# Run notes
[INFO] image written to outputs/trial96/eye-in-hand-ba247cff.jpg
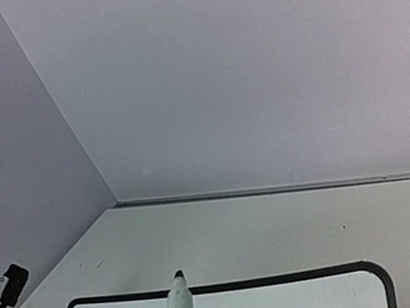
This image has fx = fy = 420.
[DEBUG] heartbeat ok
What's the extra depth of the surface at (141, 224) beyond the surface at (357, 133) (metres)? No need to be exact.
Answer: 0.22 meters
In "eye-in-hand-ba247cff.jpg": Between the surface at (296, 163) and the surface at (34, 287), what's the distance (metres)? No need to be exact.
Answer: 0.63 meters
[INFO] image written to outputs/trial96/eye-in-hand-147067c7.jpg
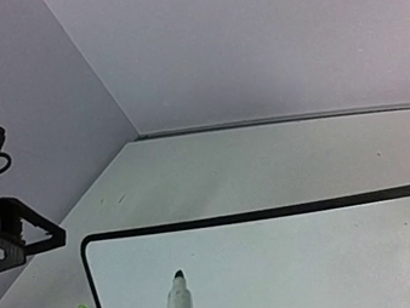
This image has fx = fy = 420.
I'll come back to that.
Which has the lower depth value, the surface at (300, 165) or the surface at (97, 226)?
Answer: the surface at (300, 165)
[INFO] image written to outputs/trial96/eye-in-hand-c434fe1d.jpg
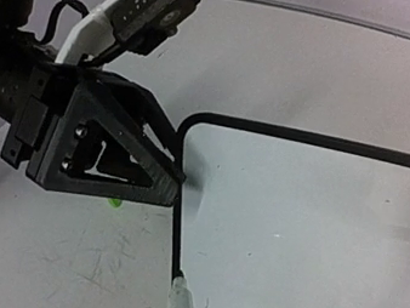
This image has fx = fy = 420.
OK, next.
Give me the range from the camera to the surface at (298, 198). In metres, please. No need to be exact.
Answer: 0.21 meters
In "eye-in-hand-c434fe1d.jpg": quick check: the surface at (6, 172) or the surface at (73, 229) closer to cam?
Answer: the surface at (73, 229)
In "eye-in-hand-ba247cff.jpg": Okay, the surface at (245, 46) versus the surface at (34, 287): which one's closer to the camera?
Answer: the surface at (245, 46)
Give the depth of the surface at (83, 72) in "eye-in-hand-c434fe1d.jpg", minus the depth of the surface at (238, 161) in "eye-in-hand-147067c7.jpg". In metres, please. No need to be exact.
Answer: -0.46 meters
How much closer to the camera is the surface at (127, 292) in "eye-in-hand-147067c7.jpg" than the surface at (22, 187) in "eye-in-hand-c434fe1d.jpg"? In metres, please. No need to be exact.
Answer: 0.20 meters
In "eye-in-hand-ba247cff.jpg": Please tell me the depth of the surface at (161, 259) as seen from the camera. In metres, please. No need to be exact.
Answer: 0.73 meters
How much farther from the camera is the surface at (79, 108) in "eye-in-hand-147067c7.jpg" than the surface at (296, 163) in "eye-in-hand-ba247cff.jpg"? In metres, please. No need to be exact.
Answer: 0.20 meters
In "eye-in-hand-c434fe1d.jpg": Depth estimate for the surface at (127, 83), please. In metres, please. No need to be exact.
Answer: 0.27 meters
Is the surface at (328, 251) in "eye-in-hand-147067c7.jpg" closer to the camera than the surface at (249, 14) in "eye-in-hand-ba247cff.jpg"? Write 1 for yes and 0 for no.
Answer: 1
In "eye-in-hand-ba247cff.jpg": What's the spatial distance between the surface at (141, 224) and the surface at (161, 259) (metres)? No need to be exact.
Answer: 0.16 meters
